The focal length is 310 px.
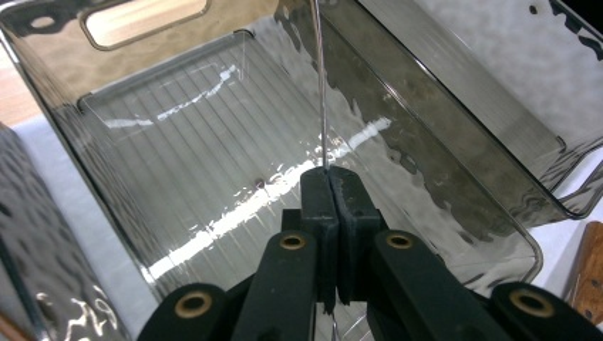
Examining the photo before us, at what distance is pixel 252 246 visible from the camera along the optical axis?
202mm

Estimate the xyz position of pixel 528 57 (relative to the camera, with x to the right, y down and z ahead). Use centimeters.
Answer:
(20.1, -10.1, 27.1)

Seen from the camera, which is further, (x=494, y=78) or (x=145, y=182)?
(x=494, y=78)

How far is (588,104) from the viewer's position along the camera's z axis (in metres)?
0.26

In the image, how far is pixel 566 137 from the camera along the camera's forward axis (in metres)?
0.28

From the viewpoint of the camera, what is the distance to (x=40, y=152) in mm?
202

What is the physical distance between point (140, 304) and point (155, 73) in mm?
167

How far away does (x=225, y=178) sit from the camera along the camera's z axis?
8.55 inches

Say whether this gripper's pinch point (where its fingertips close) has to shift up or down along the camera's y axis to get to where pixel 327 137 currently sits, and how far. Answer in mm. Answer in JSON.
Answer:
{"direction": "up", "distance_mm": 34}

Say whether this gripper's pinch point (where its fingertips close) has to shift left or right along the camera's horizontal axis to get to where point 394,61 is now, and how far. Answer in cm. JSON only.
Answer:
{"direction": "right", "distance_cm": 4.9}

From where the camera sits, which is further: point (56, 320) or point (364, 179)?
point (364, 179)

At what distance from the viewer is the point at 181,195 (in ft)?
0.68

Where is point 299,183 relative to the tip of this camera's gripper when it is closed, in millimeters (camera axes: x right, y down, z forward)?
(-11, 2, 111)

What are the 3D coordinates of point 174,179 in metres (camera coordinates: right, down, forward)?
(-0.087, 0.006, 0.211)

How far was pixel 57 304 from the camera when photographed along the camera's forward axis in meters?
0.13

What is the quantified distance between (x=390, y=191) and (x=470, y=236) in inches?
2.72

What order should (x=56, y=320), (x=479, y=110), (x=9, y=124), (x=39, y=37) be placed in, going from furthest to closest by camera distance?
(x=479, y=110) → (x=9, y=124) → (x=39, y=37) → (x=56, y=320)

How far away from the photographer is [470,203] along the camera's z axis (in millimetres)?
174

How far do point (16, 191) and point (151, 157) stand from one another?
0.07m

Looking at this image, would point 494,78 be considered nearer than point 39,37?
No

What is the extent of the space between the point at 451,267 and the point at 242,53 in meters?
0.23

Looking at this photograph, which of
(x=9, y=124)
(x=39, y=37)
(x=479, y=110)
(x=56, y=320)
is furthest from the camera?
(x=479, y=110)

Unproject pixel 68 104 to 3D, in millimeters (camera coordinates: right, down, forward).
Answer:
(-150, -43, 197)

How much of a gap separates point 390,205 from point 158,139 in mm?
175

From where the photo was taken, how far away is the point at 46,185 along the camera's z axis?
196mm

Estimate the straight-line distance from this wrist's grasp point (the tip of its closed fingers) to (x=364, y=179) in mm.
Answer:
126

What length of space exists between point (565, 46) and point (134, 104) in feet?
1.12
